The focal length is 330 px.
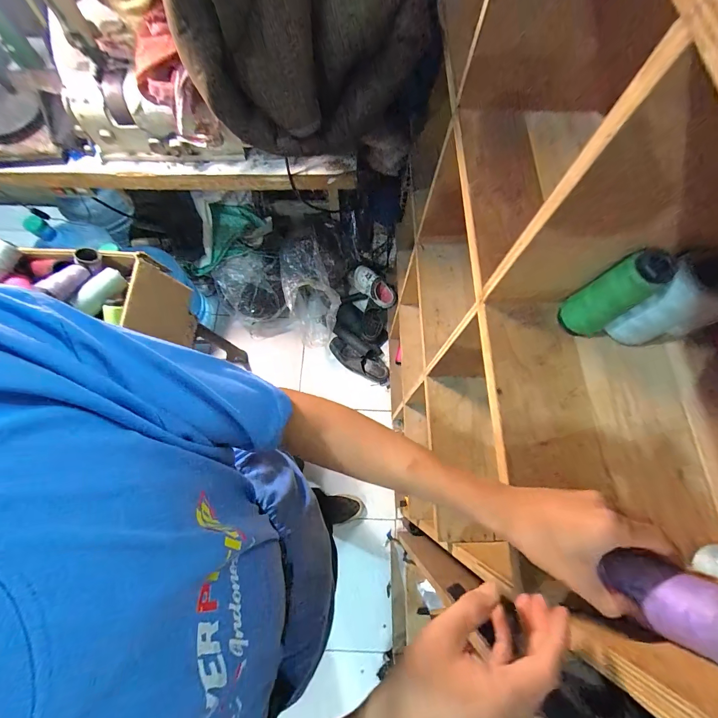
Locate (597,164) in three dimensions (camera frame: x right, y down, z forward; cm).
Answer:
(16.2, -13.2, 22.4)

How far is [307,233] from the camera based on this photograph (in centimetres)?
130.5

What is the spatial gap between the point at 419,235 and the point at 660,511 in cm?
68.2

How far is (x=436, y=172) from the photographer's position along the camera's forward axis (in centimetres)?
65.3

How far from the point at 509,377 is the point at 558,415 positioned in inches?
2.61

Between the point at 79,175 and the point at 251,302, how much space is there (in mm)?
609

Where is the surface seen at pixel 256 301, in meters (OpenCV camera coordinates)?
(-0.406, -0.228, 1.310)

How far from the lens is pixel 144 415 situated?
0.198 meters

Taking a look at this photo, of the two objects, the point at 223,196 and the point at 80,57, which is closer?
the point at 80,57

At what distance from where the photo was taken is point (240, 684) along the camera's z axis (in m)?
0.216

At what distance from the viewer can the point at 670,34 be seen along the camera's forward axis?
0.167 metres

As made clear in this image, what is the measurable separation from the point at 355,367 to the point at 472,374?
765 mm

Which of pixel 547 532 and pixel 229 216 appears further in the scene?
pixel 229 216

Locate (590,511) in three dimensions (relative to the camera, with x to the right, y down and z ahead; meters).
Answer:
(0.187, 0.123, 0.267)

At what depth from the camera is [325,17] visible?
47.4cm

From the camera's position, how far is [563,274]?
36.2 centimetres

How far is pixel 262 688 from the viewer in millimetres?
245

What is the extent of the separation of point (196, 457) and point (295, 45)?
0.696m

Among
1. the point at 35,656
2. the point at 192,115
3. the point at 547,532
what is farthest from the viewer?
the point at 192,115

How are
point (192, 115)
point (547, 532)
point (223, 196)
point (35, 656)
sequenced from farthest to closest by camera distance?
point (223, 196) → point (192, 115) → point (547, 532) → point (35, 656)

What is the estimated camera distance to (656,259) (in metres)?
0.295

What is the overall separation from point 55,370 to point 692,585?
0.427 meters

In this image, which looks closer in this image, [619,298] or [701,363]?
[619,298]
